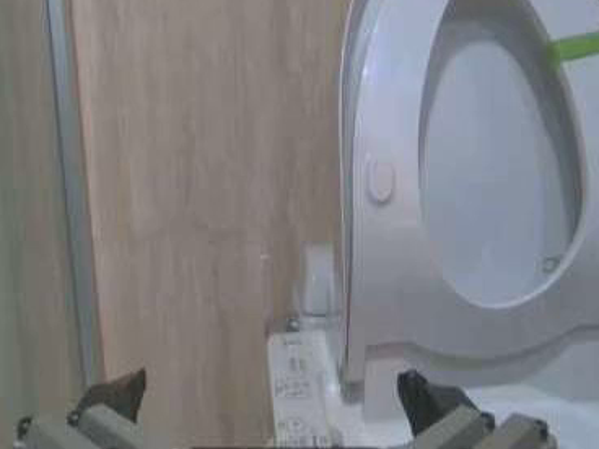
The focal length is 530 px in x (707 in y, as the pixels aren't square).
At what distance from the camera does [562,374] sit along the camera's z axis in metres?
0.691

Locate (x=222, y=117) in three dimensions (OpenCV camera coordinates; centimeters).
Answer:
(-14.3, -14.3, 93.0)

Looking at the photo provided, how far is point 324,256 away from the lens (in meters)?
0.859

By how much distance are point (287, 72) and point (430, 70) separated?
30.3 centimetres

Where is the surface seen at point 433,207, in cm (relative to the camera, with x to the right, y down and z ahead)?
(17.3, -1.8, 71.6)

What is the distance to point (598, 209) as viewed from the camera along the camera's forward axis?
662 millimetres

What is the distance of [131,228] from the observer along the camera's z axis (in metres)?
0.924

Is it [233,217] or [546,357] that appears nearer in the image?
[546,357]

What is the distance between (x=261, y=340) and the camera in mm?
993

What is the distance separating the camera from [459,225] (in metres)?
0.719

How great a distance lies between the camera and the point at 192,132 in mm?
924

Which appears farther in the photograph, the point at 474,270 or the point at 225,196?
the point at 225,196

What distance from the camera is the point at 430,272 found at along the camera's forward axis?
25.44 inches

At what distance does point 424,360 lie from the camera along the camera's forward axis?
2.176 feet

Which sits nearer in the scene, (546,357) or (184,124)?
(546,357)

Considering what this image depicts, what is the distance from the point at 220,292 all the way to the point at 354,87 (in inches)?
16.67

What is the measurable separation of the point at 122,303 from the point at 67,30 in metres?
0.367

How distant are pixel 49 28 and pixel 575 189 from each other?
77.2cm

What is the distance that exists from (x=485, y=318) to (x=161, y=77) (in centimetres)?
59.8

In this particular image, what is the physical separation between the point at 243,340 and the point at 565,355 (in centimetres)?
53.3

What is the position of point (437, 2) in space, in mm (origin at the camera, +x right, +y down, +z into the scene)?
(171, -213, 686)
